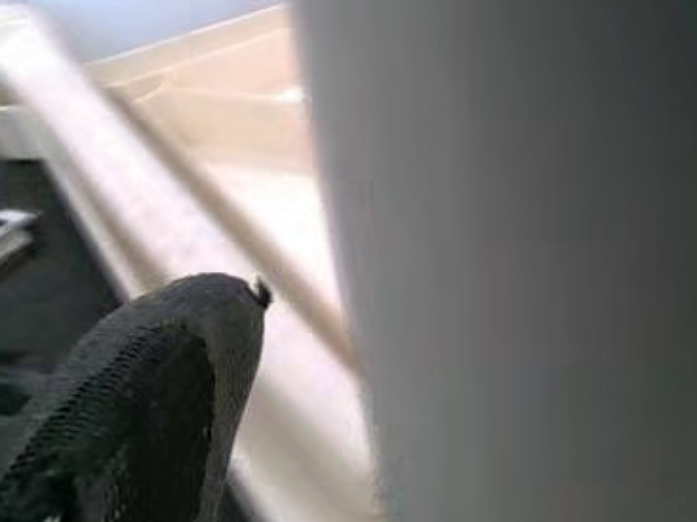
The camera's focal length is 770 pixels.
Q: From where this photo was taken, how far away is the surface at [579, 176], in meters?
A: Somewhere near 0.062 meters.
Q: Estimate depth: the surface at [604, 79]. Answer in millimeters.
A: The camera is 58 millimeters from the surface at [604, 79].
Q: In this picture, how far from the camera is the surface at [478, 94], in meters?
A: I'd say 0.067 meters.
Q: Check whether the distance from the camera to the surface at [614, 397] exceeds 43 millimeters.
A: Yes.
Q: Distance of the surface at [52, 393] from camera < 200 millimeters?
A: Yes.
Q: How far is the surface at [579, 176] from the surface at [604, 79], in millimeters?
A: approx 8 millimeters
